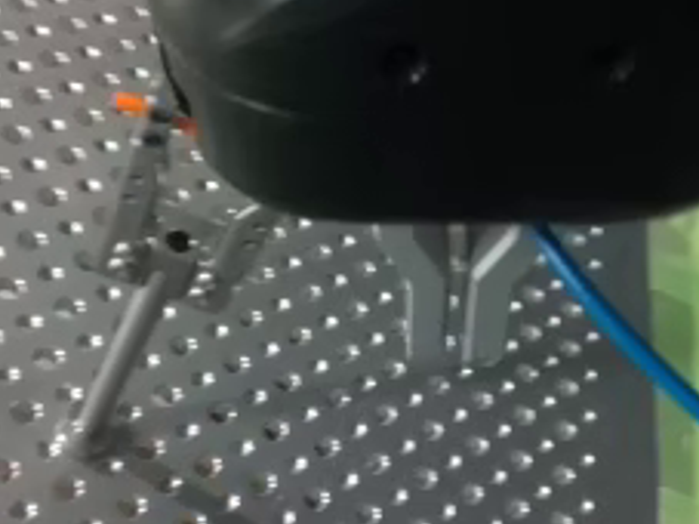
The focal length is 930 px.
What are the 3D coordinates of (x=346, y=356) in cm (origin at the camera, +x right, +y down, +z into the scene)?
(-0.1, 3.7, 36.3)

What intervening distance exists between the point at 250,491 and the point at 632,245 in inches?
9.20

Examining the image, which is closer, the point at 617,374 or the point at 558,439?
the point at 558,439

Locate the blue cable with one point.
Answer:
[648,352]

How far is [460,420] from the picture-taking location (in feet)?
1.197

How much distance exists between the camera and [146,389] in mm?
321

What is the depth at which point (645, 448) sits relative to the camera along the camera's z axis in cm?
39.3

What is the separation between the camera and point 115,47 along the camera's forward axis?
1.282 ft

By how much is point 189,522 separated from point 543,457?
14.6 cm

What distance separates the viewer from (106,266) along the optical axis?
0.214 metres

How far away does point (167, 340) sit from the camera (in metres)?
0.333

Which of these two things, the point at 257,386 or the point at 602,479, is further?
the point at 602,479

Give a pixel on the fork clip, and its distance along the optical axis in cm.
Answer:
(170, 248), 21.2 cm

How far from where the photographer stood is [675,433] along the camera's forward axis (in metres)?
0.404

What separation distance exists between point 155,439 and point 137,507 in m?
0.024

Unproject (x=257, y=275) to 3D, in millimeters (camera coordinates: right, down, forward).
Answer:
(-35, 5, 361)

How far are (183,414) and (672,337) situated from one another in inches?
9.26

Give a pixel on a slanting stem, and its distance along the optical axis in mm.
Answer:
(115, 359), 255 mm

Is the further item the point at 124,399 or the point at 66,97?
the point at 66,97

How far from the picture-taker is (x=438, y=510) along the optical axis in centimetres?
34.2
